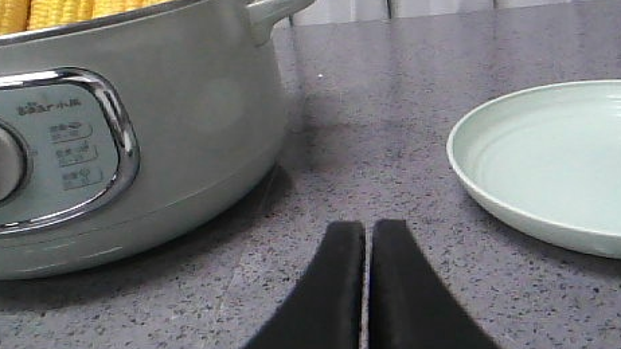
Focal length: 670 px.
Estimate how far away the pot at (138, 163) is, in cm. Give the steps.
True span: about 11.9 cm
Endpoints: (93, 21), (163, 242)
Span in the image = sqrt((163 - 93)^2 + (242 - 21)^2) = 232 px
Distance from the camera = focal length * true span / span in the image = 670 * 11.9 / 232 = 34.4 cm
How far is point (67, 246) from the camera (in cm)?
32.1
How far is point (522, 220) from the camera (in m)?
0.317
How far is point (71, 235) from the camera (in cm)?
31.8
